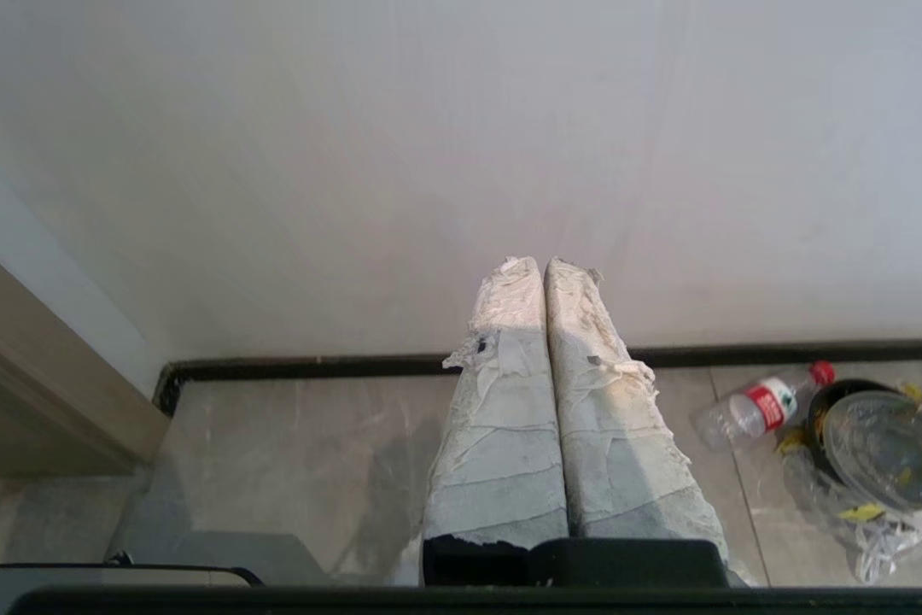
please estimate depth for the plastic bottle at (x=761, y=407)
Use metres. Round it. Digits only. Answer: 0.72
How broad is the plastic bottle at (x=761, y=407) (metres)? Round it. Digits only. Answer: 0.06
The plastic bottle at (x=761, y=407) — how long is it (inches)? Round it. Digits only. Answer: 8
